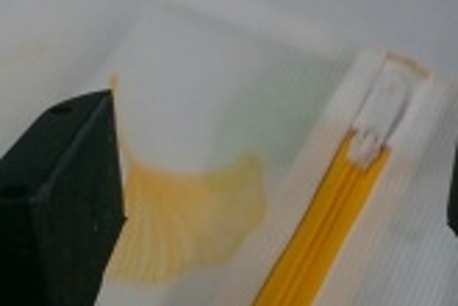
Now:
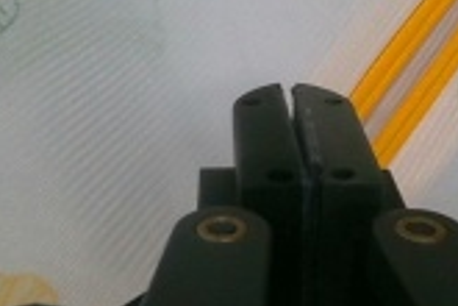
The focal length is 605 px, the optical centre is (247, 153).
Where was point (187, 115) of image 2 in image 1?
out of view
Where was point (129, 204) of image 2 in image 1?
out of view
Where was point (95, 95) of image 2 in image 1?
out of view
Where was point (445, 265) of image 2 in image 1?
on the gripper
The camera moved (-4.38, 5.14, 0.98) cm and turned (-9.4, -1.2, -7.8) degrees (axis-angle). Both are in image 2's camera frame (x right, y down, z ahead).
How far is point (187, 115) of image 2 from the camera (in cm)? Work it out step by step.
Match in image 1: out of view, so can't triangulate
Estimated depth ≈ 11.3 cm
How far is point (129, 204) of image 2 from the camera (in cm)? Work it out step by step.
Match in image 1: out of view, so can't triangulate
Estimated depth ≈ 10.7 cm
